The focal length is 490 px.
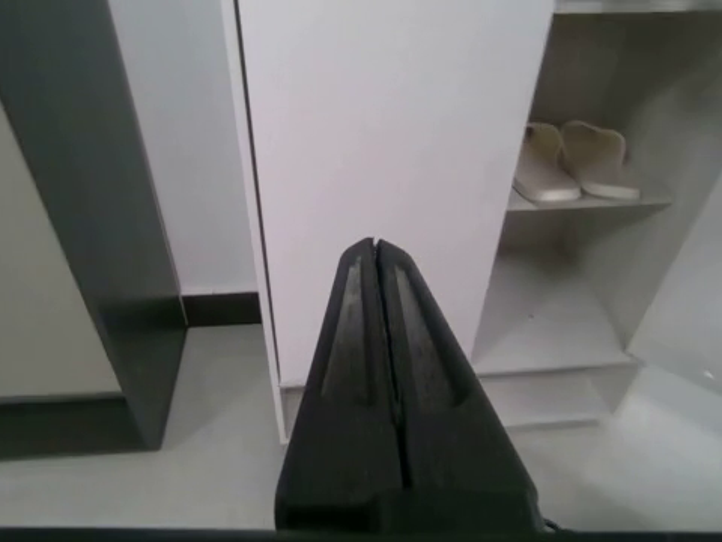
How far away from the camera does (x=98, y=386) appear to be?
57.8cm

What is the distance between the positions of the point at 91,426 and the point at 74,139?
0.408m

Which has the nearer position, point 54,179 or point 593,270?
point 54,179

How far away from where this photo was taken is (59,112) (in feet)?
1.504

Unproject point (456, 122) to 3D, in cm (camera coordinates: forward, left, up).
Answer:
(43.7, -8.3, 13.0)

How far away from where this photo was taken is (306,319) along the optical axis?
55.0 centimetres

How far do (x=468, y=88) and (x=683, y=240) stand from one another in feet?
1.081

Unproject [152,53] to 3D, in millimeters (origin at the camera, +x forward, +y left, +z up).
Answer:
(617, 269, 280)

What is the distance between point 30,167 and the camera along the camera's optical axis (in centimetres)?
41.4

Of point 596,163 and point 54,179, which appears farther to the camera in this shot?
point 596,163

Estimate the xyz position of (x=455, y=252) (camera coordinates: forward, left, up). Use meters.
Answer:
(0.522, -0.098, 0.020)

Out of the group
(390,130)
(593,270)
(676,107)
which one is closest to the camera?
(390,130)

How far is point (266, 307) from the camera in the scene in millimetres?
524

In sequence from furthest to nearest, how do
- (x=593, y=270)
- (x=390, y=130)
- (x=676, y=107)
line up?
(x=593, y=270) > (x=676, y=107) > (x=390, y=130)

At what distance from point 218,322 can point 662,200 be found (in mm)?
702

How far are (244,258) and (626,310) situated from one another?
57.7cm

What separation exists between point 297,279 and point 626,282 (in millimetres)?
454

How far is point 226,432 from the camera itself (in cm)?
70.8

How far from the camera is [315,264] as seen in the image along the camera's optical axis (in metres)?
0.507

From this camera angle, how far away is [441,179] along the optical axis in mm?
470

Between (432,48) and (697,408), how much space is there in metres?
0.707

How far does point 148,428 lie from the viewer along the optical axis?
0.646 meters

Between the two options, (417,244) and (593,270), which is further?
(593,270)
